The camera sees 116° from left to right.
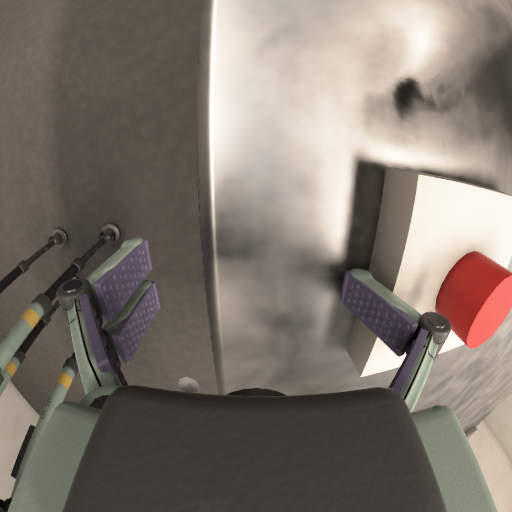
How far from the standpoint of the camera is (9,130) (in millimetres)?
686

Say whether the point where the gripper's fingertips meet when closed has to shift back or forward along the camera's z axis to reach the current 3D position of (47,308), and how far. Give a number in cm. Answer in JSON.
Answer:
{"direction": "forward", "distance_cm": 36.7}

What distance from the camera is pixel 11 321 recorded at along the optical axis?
43.65 inches

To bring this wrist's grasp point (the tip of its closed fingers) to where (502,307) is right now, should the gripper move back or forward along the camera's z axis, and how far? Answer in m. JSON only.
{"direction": "back", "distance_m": 0.042}

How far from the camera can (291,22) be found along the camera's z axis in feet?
0.247

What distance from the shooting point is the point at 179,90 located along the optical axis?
789mm

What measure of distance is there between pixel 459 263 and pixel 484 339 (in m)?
0.051

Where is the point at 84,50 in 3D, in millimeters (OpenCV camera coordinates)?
(-714, -855, 628)

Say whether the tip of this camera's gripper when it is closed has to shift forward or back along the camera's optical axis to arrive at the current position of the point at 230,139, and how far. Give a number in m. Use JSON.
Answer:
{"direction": "back", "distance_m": 0.036}

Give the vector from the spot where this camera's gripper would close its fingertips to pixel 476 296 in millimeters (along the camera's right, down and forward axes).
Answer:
(108, 7, -43)

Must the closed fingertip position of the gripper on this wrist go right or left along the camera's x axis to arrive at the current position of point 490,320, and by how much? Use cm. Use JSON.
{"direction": "right", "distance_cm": 12.7}

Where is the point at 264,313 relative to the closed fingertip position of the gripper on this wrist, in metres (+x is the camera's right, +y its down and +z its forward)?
(0.005, 0.019, 0.003)

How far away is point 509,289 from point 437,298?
0.147 feet

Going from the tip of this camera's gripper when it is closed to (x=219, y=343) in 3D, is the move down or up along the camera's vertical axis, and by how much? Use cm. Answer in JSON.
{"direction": "down", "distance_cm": 3.9}

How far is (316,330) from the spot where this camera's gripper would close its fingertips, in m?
0.051

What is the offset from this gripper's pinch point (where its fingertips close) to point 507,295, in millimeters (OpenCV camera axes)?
(135, 9, -45)

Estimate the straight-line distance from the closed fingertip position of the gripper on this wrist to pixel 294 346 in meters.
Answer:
0.053

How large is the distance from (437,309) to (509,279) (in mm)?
47

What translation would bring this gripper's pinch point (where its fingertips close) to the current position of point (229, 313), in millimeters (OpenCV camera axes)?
(-14, 18, 0)

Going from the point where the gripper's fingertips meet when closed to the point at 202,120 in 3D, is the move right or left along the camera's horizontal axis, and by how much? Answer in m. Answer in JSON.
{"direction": "left", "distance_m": 0.022}
